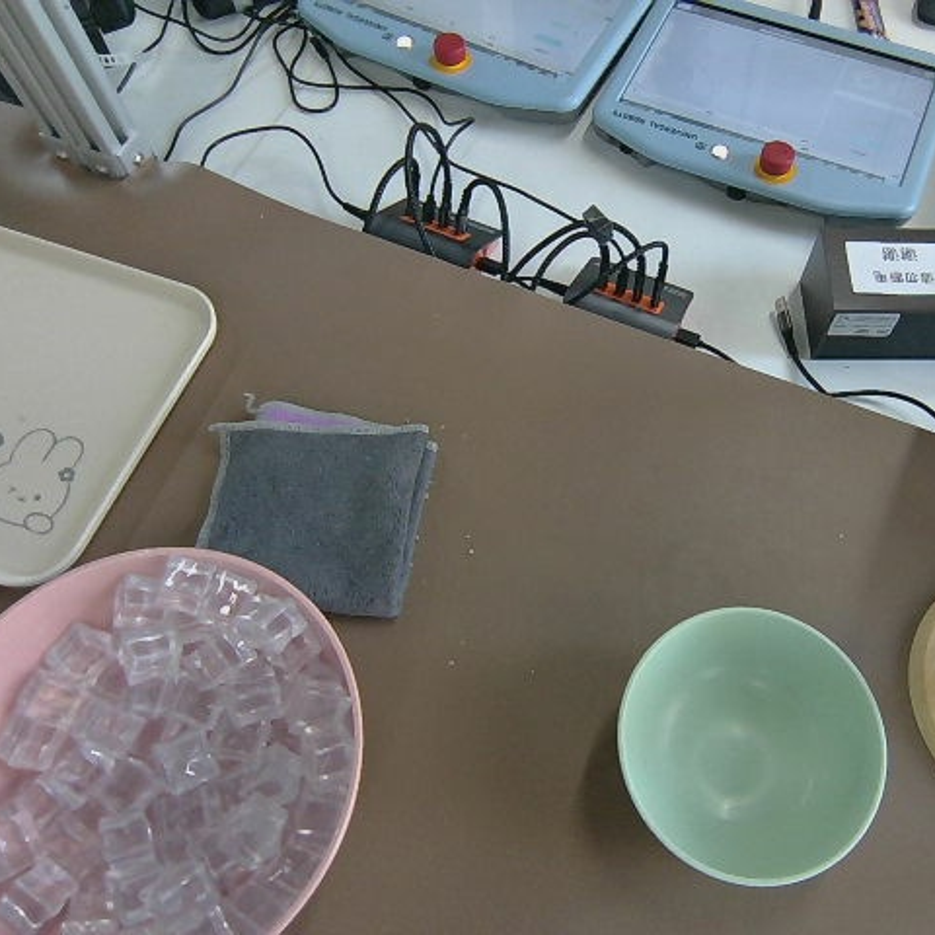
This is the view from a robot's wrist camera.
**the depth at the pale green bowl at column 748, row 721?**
The camera is 49.4 cm from the pale green bowl at column 748, row 721.

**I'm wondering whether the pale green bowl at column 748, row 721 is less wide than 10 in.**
Yes.

